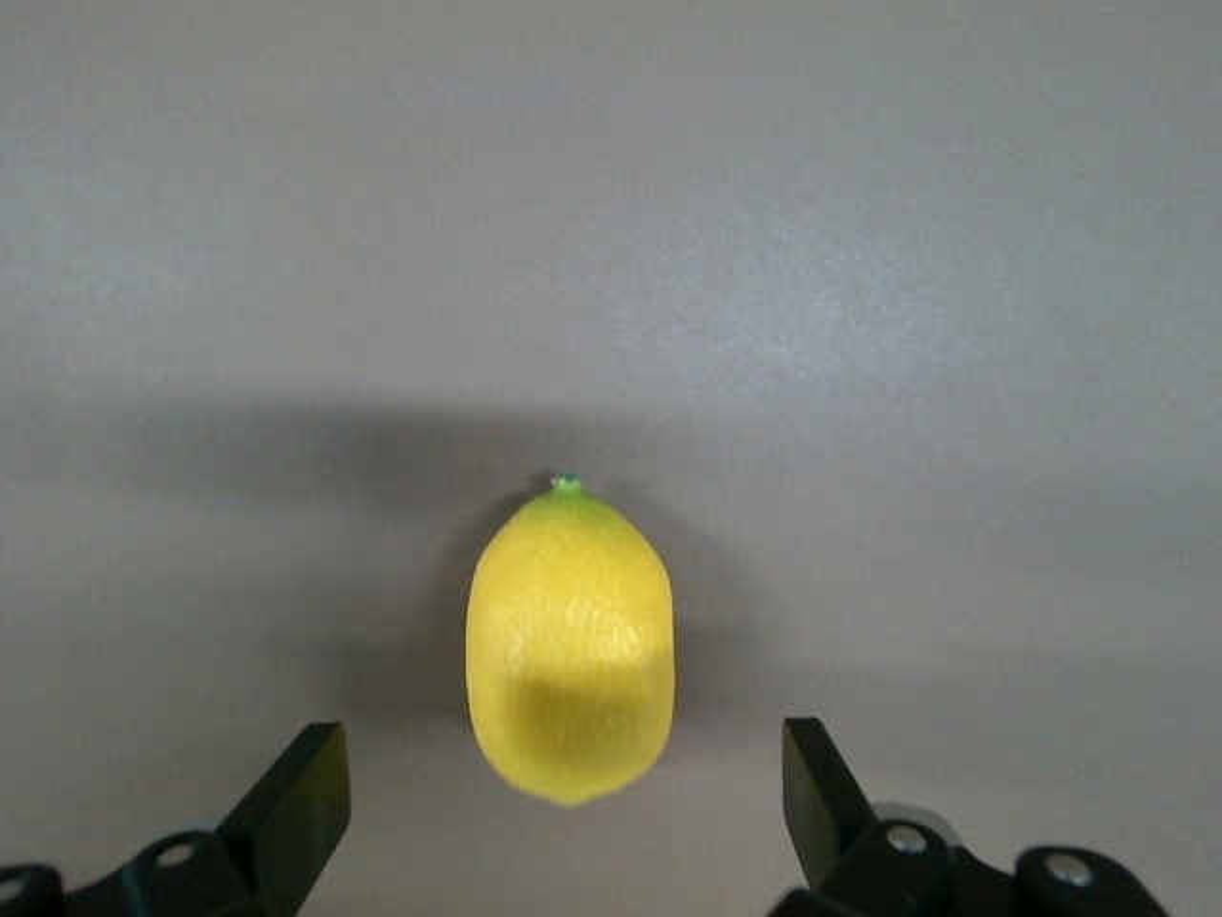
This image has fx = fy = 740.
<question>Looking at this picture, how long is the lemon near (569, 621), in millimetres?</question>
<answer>Roughly 92 millimetres.</answer>
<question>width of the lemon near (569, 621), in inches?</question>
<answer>Looks like 2.2 inches.</answer>
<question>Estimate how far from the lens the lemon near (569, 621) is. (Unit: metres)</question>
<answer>It's about 0.185 metres away.</answer>
